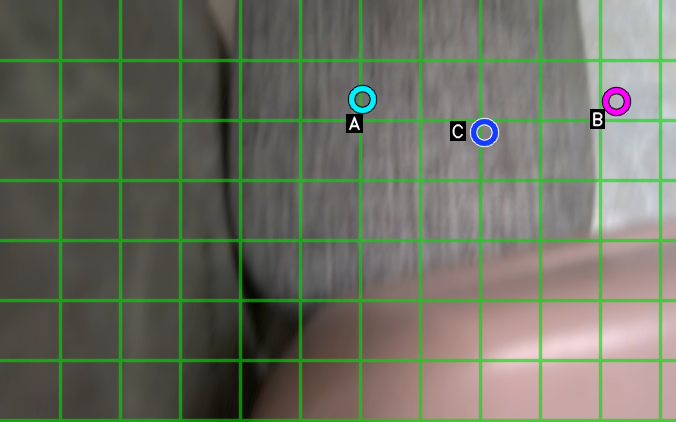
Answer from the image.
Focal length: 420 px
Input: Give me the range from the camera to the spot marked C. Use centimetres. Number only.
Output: 5.9
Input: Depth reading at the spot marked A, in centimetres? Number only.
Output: 6.1
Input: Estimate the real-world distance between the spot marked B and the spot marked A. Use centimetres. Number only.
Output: 7.1
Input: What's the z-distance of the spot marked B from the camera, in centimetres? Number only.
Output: 9.1
